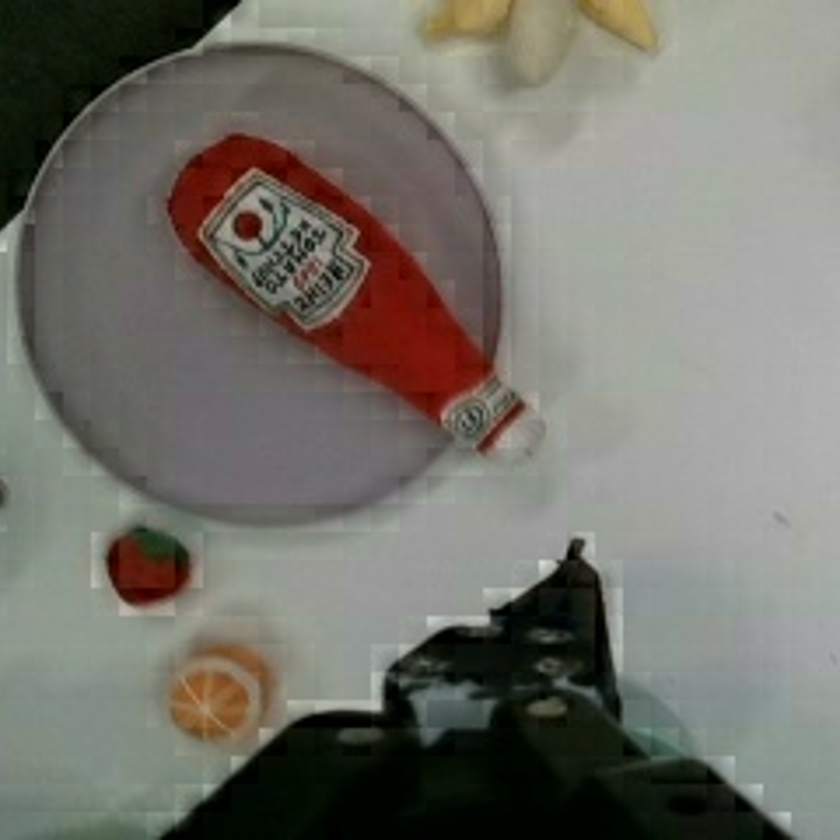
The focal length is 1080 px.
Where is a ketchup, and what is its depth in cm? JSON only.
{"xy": [344, 288], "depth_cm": 52.3}
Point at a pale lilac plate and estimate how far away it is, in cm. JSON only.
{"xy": [152, 386], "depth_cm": 57.0}
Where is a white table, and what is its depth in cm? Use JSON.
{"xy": [834, 316], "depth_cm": 58.2}
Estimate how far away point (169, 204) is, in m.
0.547
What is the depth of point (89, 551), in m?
0.573
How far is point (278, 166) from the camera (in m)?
0.535
